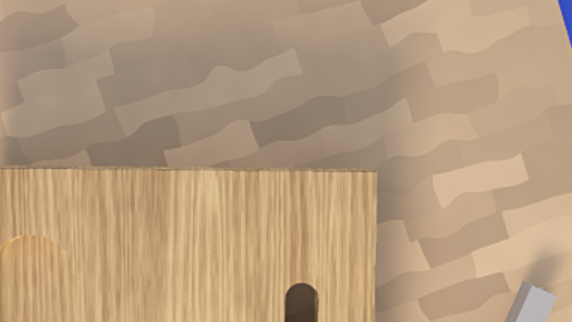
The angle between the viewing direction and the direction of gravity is 1 degree.
